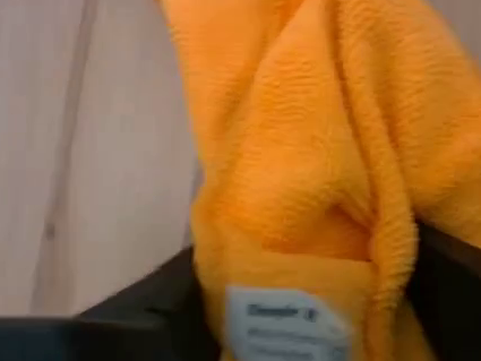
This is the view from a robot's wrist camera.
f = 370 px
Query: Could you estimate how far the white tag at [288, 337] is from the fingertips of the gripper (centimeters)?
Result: 3.9 centimeters away.
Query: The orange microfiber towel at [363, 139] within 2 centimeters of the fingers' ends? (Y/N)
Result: N
